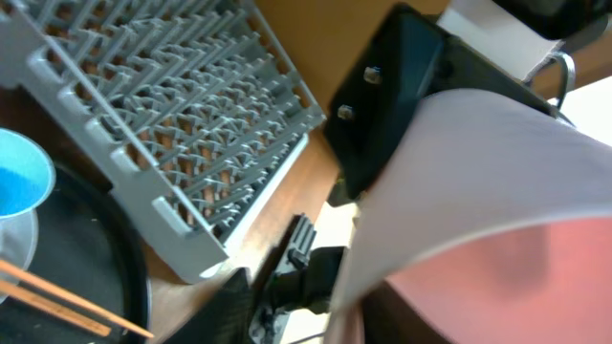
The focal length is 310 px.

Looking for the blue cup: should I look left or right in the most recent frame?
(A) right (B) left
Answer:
(B)
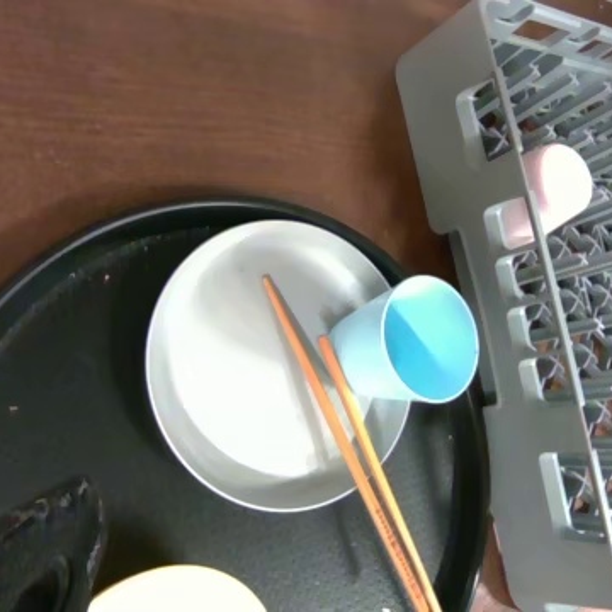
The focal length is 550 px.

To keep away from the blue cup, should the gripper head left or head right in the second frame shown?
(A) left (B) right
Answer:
(A)
